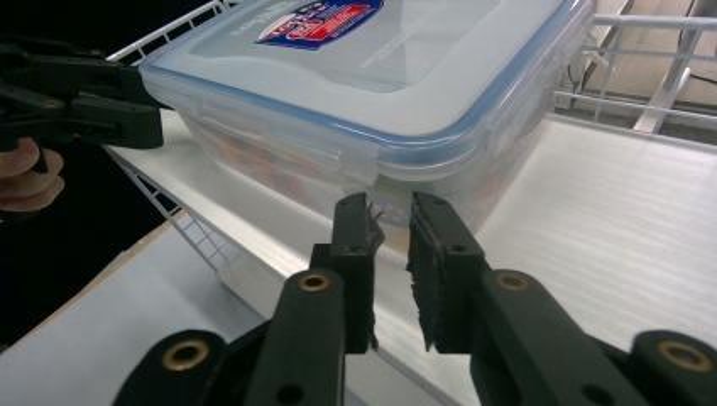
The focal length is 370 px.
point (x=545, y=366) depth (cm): 4.9
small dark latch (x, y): Can't see any small dark latch.
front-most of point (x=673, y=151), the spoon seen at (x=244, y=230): Not in view.
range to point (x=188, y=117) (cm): 19.2
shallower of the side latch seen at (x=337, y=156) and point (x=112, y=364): side latch seen at (x=337, y=156)
